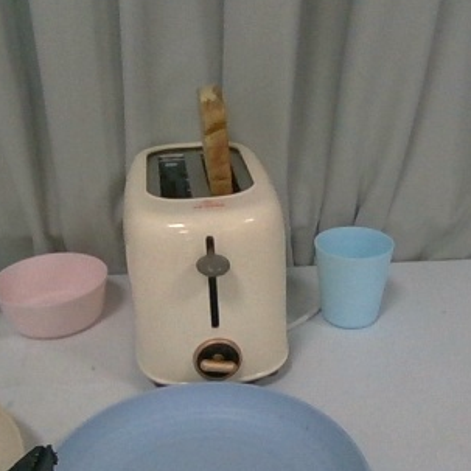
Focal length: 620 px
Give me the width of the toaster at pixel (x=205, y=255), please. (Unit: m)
0.123 meters
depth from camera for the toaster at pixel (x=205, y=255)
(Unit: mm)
452 millimeters
